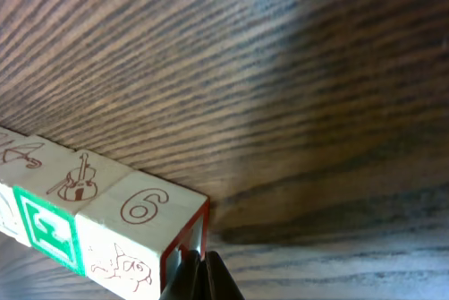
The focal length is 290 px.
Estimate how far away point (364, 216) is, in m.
0.07
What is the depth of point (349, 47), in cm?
6.0
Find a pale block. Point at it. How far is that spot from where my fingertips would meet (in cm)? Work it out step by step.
Where the fingertips would meet: at (200, 266), depth ≈ 9.5 cm
Pale block: at (146, 218), depth ≈ 8.8 cm
Forward = object depth - fingertip depth = 8.8 - 9.5 = -0.7 cm
Right of the fingertips ≈ -1.6 cm
Down from the fingertips ≈ -1.7 cm
Total distance = √(forward² + right² + down²) = √((-0.7)² + (-1.6)² + (-1.7)²) = 2.4 cm
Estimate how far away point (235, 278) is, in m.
0.11
